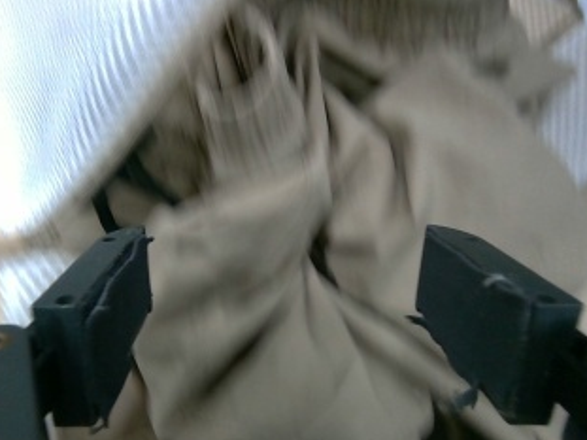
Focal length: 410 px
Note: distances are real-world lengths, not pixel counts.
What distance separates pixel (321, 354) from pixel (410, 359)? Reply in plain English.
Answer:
55 mm or so.
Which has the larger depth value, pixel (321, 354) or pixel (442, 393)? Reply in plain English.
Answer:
That would be pixel (442, 393).
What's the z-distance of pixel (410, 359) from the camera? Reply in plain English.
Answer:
About 203 mm.
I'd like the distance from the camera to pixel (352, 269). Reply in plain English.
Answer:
It's about 187 mm away.
